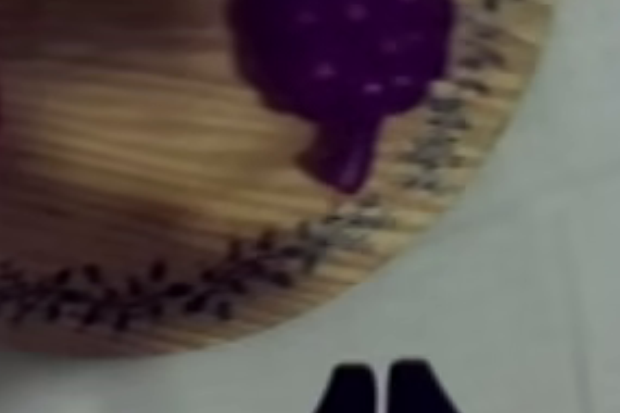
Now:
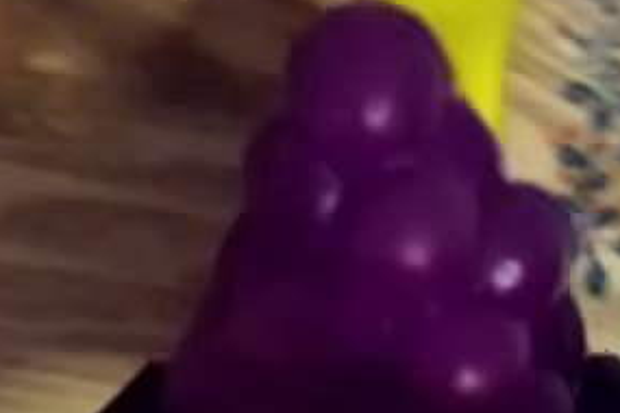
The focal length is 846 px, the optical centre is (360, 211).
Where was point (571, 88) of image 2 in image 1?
out of view
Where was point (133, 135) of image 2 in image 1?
out of view
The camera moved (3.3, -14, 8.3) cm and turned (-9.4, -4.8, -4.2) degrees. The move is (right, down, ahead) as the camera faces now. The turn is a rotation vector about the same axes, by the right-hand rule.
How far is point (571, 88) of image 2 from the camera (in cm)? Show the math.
In image 1: out of view, so can't triangulate
Depth ≈ 17.7 cm
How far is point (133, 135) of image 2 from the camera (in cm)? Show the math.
In image 1: out of view, so can't triangulate
Depth ≈ 17.8 cm
